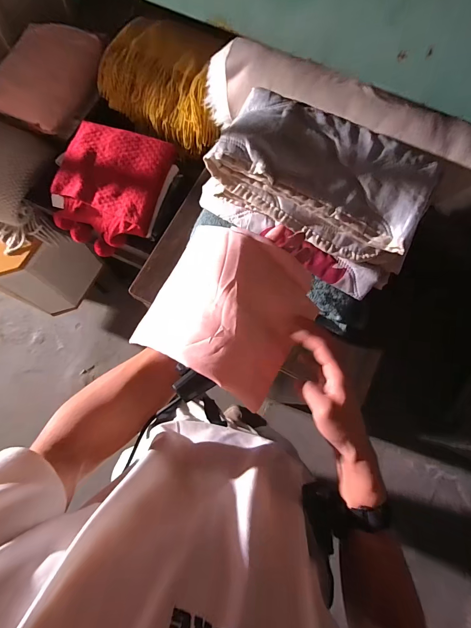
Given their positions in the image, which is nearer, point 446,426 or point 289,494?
point 289,494

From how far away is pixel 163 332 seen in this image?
1.306 feet

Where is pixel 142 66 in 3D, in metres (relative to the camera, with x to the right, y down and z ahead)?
(-0.247, -0.654, 0.811)

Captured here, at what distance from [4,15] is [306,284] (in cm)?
155.0

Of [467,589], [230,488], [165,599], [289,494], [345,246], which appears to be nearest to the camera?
[165,599]

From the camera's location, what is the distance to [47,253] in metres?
1.032

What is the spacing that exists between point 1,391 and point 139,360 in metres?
1.279

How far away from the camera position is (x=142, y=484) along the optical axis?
10.76 inches

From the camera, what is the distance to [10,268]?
96.4 centimetres

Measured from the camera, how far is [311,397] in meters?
0.364

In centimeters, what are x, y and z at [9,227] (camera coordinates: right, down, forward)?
(-72.6, -27.7, 98.6)

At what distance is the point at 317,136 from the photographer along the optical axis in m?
0.527

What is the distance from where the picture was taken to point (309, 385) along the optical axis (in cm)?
37.0

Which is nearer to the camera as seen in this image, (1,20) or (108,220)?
(108,220)

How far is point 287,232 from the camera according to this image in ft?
1.679

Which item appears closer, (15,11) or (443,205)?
(443,205)

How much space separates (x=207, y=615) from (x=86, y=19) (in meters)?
1.951

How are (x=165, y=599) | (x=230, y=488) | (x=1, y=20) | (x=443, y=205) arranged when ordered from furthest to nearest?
(x=1, y=20) > (x=443, y=205) > (x=230, y=488) > (x=165, y=599)

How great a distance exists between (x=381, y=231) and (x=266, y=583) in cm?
49.4

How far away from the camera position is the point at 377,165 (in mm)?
523

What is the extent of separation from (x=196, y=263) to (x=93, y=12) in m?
1.608

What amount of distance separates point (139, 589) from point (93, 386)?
0.237m

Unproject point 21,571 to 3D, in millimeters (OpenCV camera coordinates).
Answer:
(-120, 145, 172)
